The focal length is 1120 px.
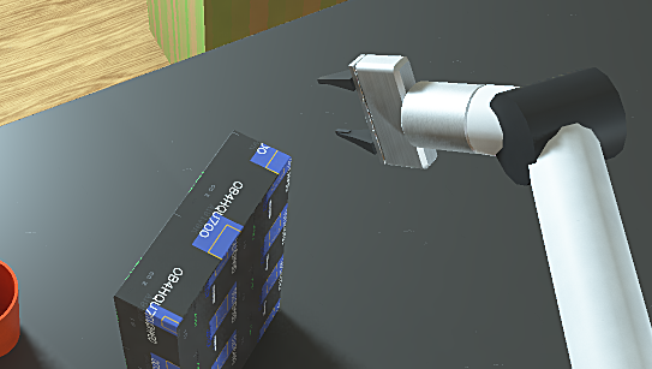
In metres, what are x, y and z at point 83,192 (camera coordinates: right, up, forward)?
(-0.286, -0.010, 1.347)

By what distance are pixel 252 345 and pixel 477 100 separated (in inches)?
16.90

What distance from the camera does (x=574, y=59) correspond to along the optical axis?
59.71 inches

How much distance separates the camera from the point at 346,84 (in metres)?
1.049

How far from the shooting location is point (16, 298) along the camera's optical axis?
3.804ft

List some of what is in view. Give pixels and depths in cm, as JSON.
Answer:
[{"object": "box", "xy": [205, 291], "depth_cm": 96.0}]

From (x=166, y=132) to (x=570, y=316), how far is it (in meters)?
0.725

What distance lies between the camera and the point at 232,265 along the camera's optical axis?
1003 millimetres

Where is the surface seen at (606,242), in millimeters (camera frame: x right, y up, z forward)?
(208, -43, 822)

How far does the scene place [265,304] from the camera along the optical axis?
1207mm

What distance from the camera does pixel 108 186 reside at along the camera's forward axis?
4.441 feet

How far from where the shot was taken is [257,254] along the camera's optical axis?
3.516 ft

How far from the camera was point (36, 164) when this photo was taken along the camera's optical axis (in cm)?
136.4
